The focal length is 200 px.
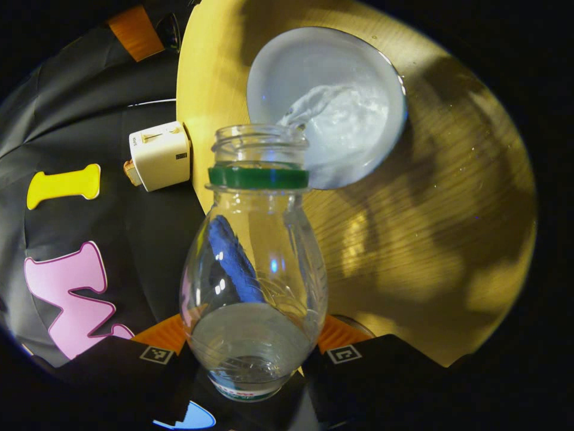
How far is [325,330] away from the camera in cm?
9.0

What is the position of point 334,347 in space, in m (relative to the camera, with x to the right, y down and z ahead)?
(0.027, 0.072, 0.071)

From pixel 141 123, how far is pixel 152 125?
0.054 m

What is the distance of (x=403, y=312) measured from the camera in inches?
4.90

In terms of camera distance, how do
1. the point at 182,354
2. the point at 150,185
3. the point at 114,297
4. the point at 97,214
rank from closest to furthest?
the point at 182,354, the point at 114,297, the point at 97,214, the point at 150,185

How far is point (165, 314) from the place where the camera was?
0.332 meters

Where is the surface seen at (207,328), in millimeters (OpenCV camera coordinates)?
(-32, 56, 65)

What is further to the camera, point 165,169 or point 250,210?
point 165,169

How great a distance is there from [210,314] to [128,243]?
48.0cm

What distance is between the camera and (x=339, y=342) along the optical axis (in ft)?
0.250

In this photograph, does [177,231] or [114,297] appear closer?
[114,297]

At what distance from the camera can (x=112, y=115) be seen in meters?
0.448

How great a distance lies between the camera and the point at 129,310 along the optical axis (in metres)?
0.280

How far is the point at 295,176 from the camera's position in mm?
75

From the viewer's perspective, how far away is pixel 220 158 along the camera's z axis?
75 millimetres

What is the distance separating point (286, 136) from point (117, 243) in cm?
52.3

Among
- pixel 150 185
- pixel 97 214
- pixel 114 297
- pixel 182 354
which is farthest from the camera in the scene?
pixel 150 185

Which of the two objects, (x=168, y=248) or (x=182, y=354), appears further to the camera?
(x=168, y=248)

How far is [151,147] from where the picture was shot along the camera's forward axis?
0.363 meters

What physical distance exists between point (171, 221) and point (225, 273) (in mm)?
509

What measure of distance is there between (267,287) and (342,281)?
5.40 inches

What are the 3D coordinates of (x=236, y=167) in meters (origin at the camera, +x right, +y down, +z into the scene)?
(-0.019, -0.021, 0.070)

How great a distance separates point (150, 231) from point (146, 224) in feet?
0.091
